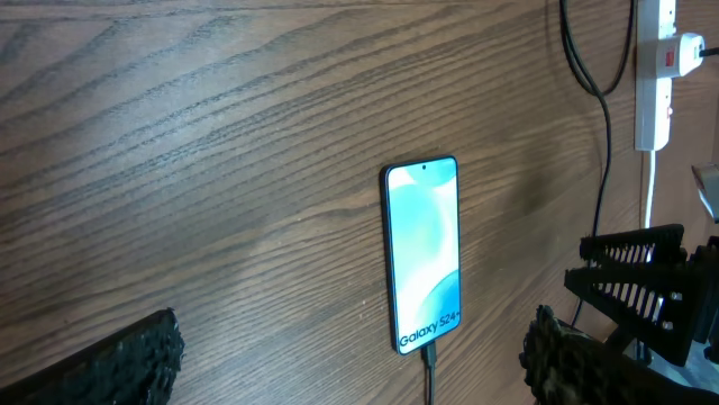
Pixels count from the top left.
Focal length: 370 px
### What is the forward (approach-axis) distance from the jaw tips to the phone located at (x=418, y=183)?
189 mm.

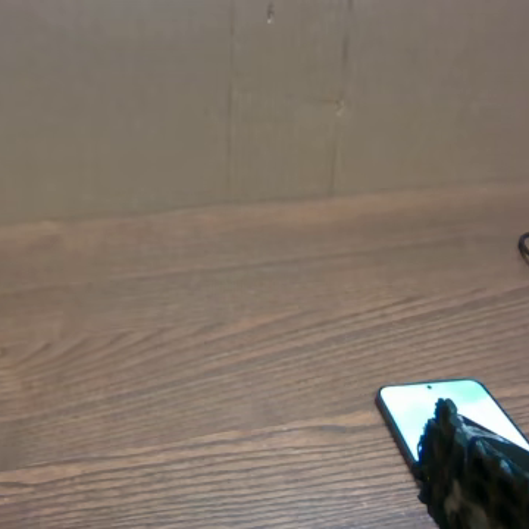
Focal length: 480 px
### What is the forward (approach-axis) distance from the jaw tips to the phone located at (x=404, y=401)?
175 mm.

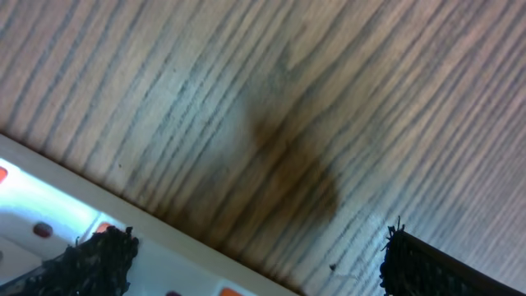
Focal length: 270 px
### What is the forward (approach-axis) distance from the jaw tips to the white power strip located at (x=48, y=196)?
11 mm.

